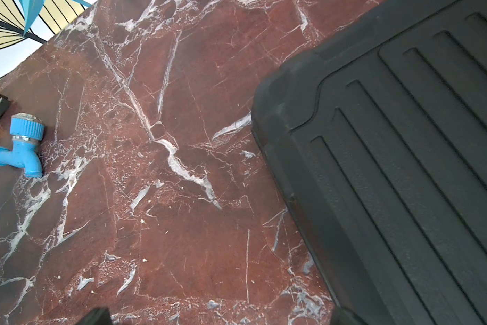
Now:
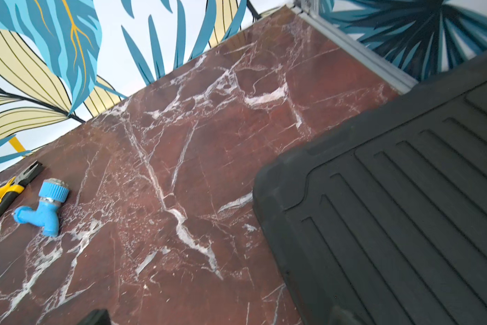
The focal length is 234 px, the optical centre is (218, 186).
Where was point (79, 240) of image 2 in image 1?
[66, 180]
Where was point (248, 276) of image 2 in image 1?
[247, 204]
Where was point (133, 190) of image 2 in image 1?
[116, 120]
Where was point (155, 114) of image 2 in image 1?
[129, 25]
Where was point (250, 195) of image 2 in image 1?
[247, 117]
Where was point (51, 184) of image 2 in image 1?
[22, 120]
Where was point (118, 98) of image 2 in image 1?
[81, 7]
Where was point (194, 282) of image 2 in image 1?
[191, 213]
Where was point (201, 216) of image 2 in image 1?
[194, 145]
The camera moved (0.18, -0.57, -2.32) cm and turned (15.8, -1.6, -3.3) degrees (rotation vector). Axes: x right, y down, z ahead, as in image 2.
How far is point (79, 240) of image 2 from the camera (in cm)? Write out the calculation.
Match in image 1: (66, 180)
Lens distortion: small
Corrected for the turn = (66, 180) rotated by (-15.8, 1.6, 3.3) degrees = (70, 236)
Parallax in x = 70 − 79 = -9 px, too small to triangulate
Depth ≈ 34.0 cm
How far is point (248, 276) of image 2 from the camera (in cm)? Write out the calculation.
Match in image 1: (247, 204)
Lens distortion: small, but non-square pixels can throw off triangulation
Depth ≈ 23.9 cm
